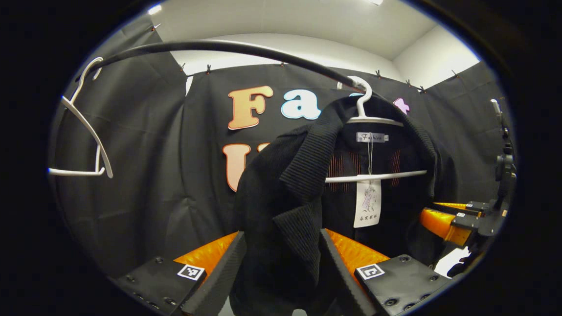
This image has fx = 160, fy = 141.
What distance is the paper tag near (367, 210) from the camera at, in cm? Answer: 20.3
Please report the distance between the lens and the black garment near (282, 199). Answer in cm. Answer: 19.4
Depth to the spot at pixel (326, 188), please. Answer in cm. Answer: 21.4
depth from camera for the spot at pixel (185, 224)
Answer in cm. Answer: 72.6
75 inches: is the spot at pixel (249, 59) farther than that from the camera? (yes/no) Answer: No.
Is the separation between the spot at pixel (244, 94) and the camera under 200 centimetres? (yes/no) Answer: Yes.
